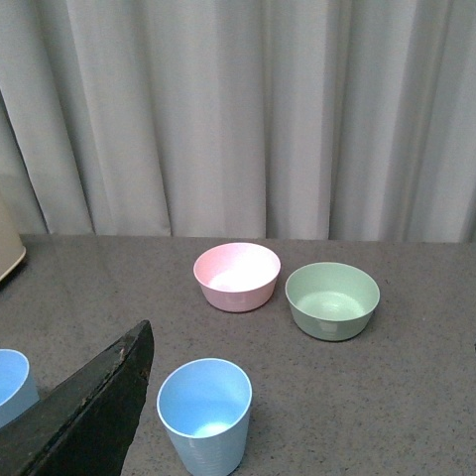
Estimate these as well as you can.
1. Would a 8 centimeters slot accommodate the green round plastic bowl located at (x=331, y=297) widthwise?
Nope.
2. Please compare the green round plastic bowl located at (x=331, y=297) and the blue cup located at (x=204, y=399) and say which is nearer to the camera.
blue cup
